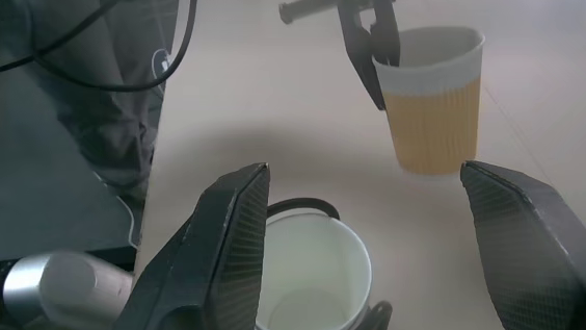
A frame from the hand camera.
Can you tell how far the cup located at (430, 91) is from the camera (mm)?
243 mm
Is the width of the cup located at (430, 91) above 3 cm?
Yes
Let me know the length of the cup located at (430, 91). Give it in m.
0.099 m
